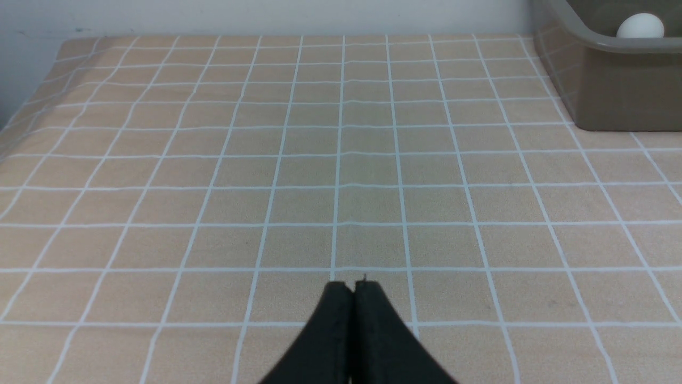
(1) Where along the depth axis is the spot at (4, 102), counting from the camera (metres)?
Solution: 0.599 metres
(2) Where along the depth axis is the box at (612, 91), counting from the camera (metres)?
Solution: 0.352 metres
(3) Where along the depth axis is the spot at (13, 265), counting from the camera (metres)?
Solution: 0.295 metres
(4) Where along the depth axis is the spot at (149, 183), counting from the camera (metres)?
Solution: 0.351 metres
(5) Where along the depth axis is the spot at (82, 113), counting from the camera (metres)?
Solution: 0.420 metres
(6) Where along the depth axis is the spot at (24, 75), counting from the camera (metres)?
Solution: 0.574 metres
